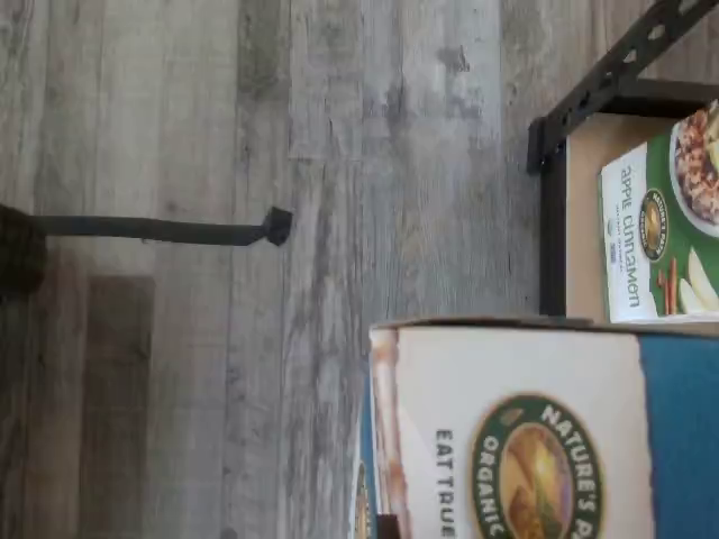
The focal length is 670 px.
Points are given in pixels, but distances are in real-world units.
| point <446, 229> / point <279, 94> distance | 0.198 m |
| range to point <526, 85> | 0.644 m |
| camera depth of point <279, 94> | 0.627 m |
| more distant: point <606, 213> or point <384, 29> | point <384, 29> |
| point <79, 408> → point <606, 213> length | 0.464 m |
| point <79, 408> camera depth | 0.580 m |
| point <446, 229> depth estimate | 0.621 m |
| lens-to-point <244, 258> distance | 0.605 m |
